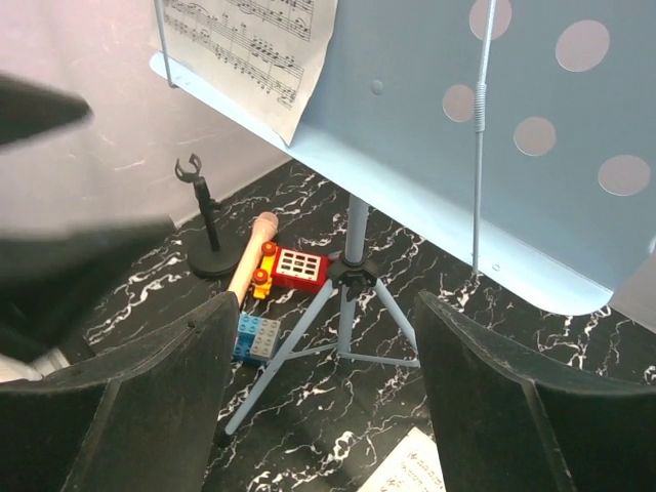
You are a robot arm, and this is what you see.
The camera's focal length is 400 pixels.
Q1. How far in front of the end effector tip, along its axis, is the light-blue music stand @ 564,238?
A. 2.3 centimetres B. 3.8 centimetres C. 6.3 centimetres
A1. C.

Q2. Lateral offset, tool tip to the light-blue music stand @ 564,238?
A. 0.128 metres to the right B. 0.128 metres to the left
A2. A.

